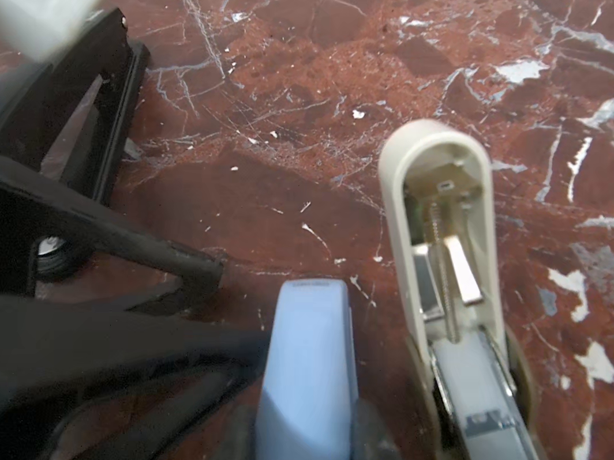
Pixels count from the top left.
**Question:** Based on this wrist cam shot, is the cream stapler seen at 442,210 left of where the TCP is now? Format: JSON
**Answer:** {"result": false}

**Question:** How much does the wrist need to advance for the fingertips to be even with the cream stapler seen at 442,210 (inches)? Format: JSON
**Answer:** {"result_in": 0.9}

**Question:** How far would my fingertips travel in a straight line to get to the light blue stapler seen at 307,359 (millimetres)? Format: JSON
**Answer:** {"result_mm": 14}

